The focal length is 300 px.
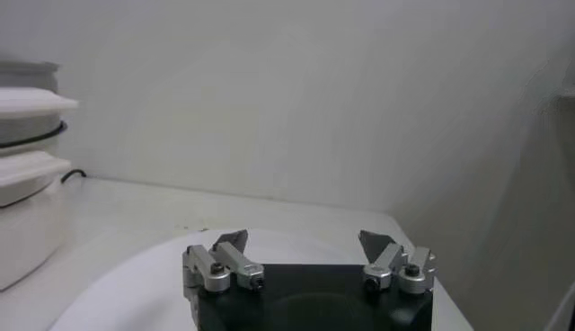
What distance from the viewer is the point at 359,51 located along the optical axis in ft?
1.699

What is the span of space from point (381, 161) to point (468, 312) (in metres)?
0.428

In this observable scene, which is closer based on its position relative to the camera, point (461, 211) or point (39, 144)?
point (39, 144)

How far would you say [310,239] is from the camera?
41.9 cm

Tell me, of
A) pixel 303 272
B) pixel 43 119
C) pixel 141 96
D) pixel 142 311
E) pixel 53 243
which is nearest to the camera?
pixel 303 272

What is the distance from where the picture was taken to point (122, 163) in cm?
59.2

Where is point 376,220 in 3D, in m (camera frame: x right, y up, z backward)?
(0.165, -0.104, -0.565)

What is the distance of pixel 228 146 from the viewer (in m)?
0.575

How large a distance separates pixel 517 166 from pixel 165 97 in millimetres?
690

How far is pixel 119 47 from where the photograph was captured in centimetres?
53.3

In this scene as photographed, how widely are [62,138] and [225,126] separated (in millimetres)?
335

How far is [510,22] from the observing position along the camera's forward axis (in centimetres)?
49.7

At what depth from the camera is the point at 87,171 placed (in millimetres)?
600

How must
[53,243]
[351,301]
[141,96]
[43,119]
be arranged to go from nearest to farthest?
[351,301]
[43,119]
[53,243]
[141,96]

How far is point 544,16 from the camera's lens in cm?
49.2

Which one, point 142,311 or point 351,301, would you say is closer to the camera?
point 351,301

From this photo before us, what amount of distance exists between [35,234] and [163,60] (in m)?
0.348

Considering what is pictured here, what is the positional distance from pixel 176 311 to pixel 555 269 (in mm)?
765

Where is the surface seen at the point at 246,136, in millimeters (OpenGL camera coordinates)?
(-85, 59, -568)

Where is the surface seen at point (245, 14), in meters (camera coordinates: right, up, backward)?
(-0.078, 0.263, -0.508)

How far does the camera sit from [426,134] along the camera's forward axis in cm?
55.6

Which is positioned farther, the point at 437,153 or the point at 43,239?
the point at 437,153

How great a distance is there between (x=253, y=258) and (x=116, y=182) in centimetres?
38.4
